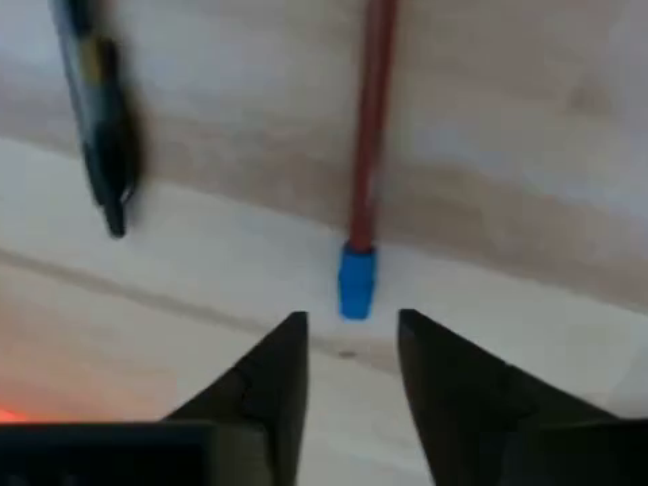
The brown pencil at [374, 128] sits 0.11 m from the camera.
Measured from the camera, the black pen at [97, 114] is 0.12 m away.
Looking through the camera, pixel [10, 51] is about 0.12 m away.
From where the picture was taken, pixel [429, 286] is about 0.14 m away.
Pixel [93, 326] appears at a camera distance of 0.16 m.
Pixel [89, 41] sits 0.11 m from the camera.
The black pen at [97, 114] and pixel [89, 41] sit about 0.02 m from each other.
Measured from the camera, pixel [216, 143] is 0.12 m away.
